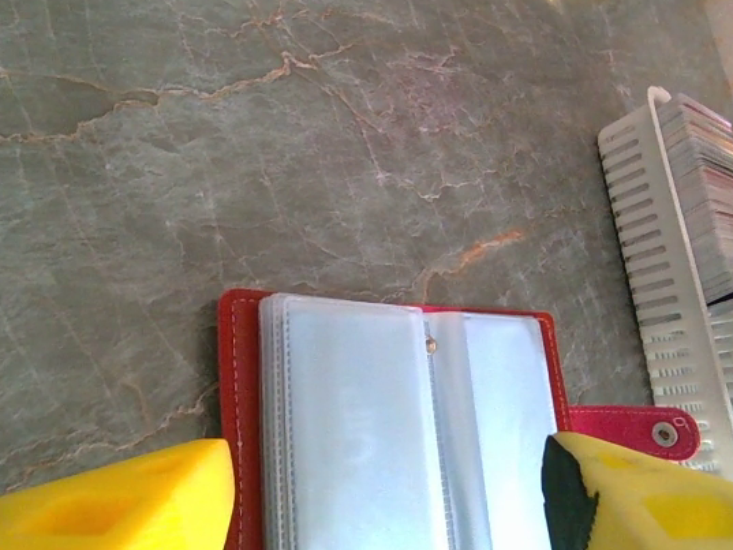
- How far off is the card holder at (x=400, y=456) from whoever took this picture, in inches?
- Looks like 6.3 in.
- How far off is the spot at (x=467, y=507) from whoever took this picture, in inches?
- Looks like 7.1 in.
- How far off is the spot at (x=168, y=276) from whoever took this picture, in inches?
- Looks like 5.6 in.
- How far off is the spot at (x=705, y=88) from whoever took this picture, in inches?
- Looks like 22.4 in.
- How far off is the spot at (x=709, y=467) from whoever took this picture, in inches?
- Looks like 10.6 in.
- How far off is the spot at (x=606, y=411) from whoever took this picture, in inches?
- Looks like 9.1 in.
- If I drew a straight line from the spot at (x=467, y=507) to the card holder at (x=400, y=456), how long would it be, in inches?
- Around 1.5 in, point to point.
